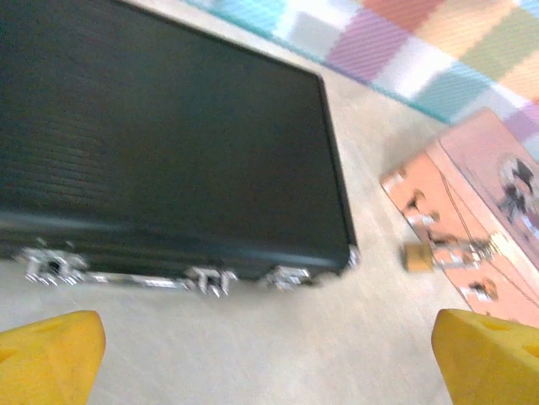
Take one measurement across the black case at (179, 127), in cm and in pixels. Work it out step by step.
Physical span: about 20.9 cm
Opposite edges: (179, 23), (179, 288)
Span in pixels = 288 - 23 = 265 px
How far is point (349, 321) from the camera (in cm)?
29.3
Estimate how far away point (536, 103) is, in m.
0.546
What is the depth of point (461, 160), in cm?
33.5
